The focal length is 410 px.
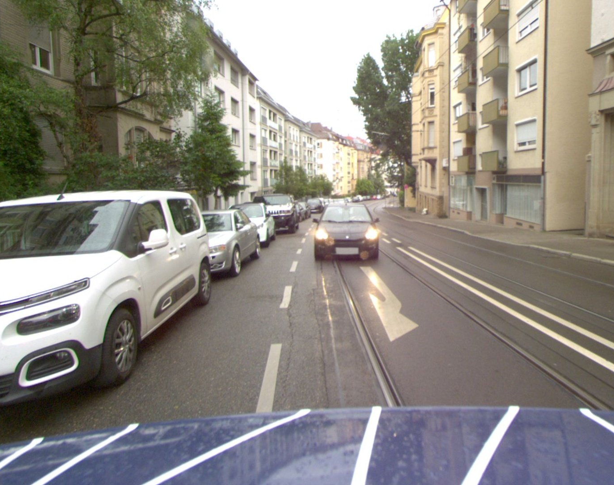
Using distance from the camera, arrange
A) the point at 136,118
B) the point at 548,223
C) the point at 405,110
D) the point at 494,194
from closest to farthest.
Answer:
the point at 548,223 → the point at 136,118 → the point at 494,194 → the point at 405,110

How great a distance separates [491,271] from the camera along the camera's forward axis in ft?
28.7

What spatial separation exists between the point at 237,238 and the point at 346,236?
2.52 metres

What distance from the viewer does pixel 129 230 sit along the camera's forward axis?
4.69m

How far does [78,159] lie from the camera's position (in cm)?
1403

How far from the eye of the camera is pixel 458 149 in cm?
2759

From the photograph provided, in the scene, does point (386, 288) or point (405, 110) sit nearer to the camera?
point (386, 288)

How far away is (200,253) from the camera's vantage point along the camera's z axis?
266 inches

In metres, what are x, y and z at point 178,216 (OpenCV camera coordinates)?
(-1.73, -0.39, 6.18)

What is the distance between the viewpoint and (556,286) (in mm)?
7115

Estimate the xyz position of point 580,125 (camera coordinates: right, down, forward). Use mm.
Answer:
(11436, -4817, 14823)

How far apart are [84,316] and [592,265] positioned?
9780mm

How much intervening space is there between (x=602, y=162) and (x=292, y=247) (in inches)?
426

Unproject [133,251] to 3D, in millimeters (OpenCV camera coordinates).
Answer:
(-1673, 67, 4500)

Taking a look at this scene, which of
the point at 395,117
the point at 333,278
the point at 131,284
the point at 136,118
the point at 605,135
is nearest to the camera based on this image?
the point at 131,284

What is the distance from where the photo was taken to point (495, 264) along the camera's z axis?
9.79m

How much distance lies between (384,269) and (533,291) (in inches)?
138

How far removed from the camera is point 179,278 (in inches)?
219

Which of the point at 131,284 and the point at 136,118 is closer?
the point at 131,284

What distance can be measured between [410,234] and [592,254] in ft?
28.3

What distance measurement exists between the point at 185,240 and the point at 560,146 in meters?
15.6

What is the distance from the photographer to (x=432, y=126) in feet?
111

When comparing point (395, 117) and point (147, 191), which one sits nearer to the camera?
point (147, 191)
